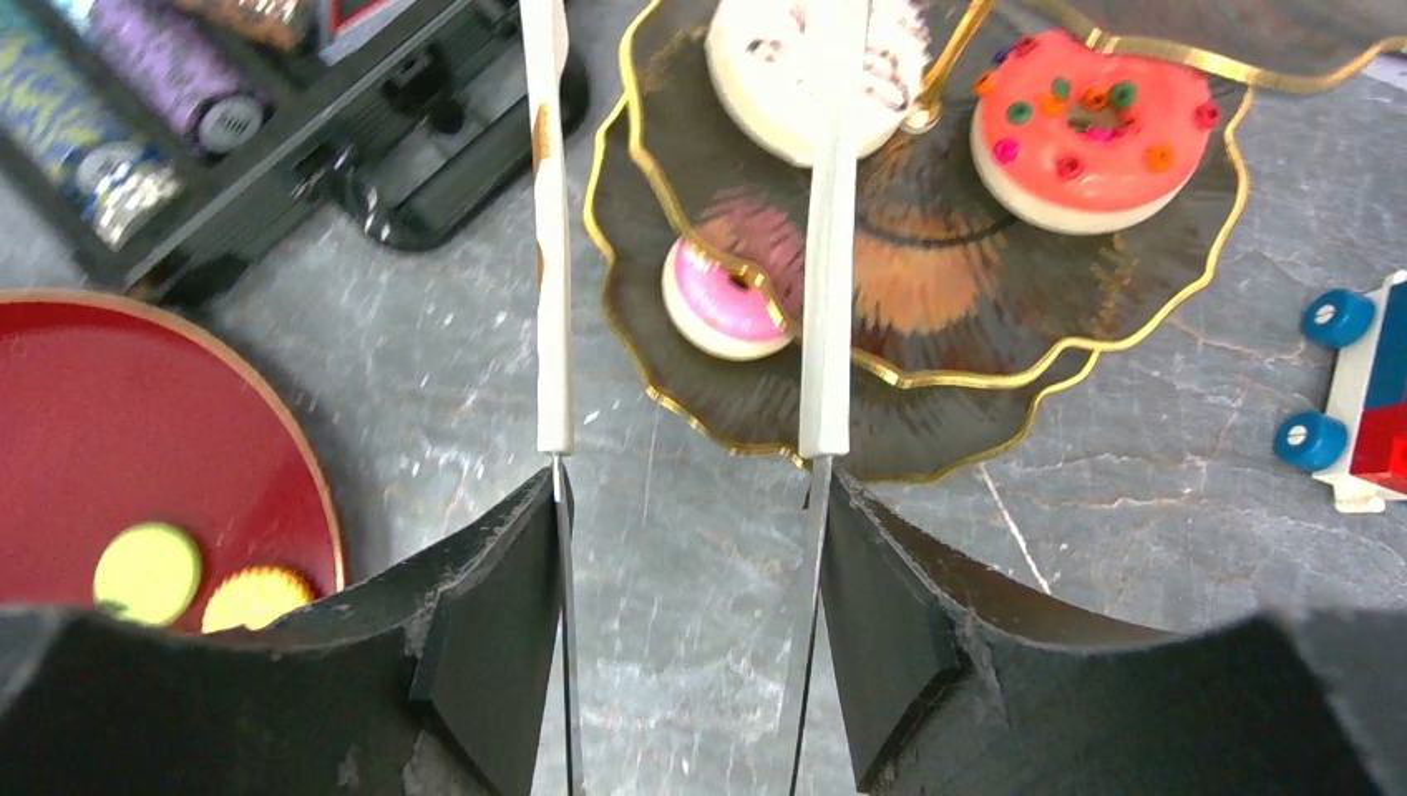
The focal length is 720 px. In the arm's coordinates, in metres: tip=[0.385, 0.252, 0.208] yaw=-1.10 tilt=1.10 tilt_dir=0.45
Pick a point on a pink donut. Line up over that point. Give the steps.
Pink donut: pixel (722, 299)
Going straight down, the gripper lands at: (687, 521)
Error right in the picture ≈ 0.015 m
Error up in the picture ≈ 0.093 m
Picture right, in the arm's axes = (cos(yaw), sin(yaw)) = (cos(-1.10), sin(-1.10)) = (0.454, -0.891)
Picture up, in the arm's axes = (-sin(yaw), cos(yaw)) = (0.891, 0.454)
Move = error right * picture right + error up * picture up = 0.015 * (0.454, -0.891) + 0.093 * (0.891, 0.454) = (0.090, 0.029) m
New position = tip + move = (0.385, 0.252) + (0.090, 0.029) = (0.475, 0.281) m
Distance to move = sqrt(0.090^2 + 0.029^2) = 0.095 m
Lined up to begin with (within 0.02 m)? 0.095 >= 0.02, so no
